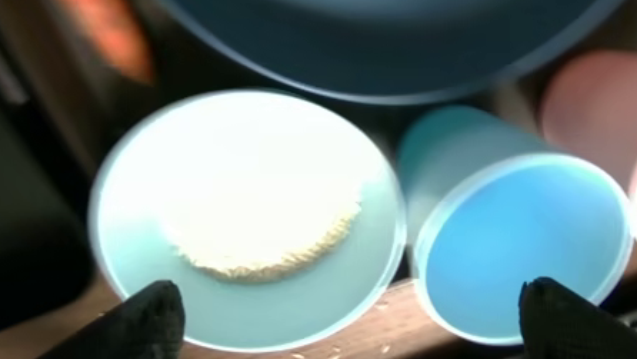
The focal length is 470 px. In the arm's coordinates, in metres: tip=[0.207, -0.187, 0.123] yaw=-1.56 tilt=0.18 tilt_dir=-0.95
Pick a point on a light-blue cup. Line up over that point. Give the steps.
Light-blue cup: at (519, 212)
Spot straight below the gripper: (309, 117)
Gap right in the picture ≈ 0.086 m
Gap up in the picture ≈ -0.032 m
Picture right, in the arm's axes = (cos(yaw), sin(yaw)) = (cos(-1.56), sin(-1.56)) = (0.011, -1.000)
Picture up, in the arm's axes = (-sin(yaw), cos(yaw)) = (1.000, 0.011)
Move = gap right × picture right + gap up × picture up = 0.086 × (0.011, -1.000) + (-0.032) × (1.000, 0.011) = (-0.031, -0.086) m
Goal = tip + move = (0.207, -0.187) + (-0.031, -0.086) = (0.176, -0.273) m
Distance to move = √((-0.031)² + (-0.086)²) = 0.091 m
Lined up already (within 0.02 m)? 0.091 ≥ 0.02, so no
